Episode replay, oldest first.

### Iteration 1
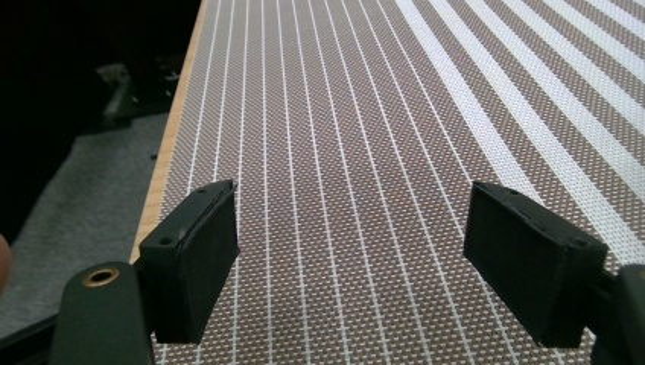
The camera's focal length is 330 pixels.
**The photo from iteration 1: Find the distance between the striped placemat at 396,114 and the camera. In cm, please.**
17.2


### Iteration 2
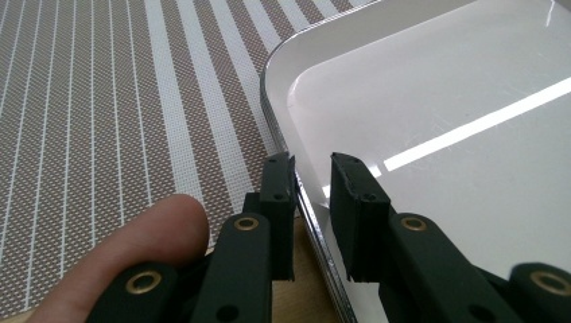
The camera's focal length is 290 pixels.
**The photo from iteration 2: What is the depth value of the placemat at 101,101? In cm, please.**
16.4

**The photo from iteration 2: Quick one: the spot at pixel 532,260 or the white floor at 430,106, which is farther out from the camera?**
white floor at 430,106

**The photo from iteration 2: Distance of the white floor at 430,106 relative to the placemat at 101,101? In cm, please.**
17.4

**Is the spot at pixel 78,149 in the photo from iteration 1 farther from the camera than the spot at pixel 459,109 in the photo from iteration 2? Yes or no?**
Yes

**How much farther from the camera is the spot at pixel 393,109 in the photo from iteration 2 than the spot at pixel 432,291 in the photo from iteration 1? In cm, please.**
2.0

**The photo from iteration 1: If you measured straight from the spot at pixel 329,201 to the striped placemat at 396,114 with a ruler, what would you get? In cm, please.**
6.2

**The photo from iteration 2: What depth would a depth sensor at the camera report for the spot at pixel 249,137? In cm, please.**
14.5

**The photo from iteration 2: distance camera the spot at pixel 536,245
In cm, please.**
9.9

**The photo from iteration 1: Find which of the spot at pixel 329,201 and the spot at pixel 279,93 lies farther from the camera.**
spot at pixel 279,93

